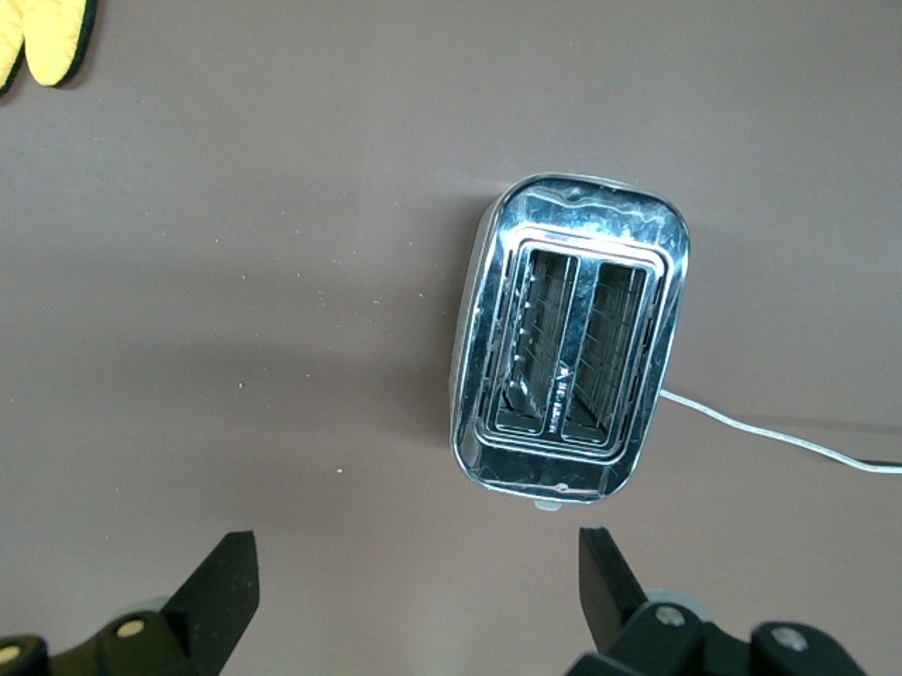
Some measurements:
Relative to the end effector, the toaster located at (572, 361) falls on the right.
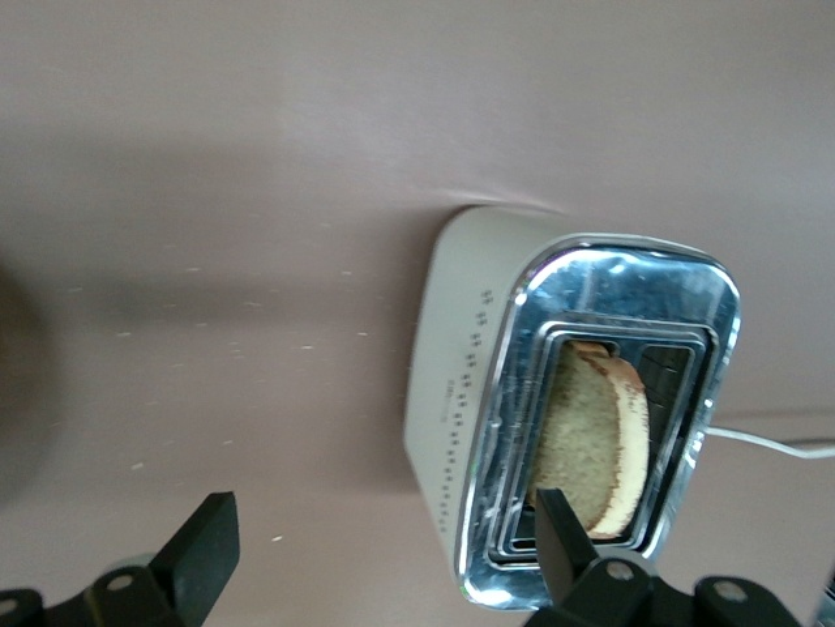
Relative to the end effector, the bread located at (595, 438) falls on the right.
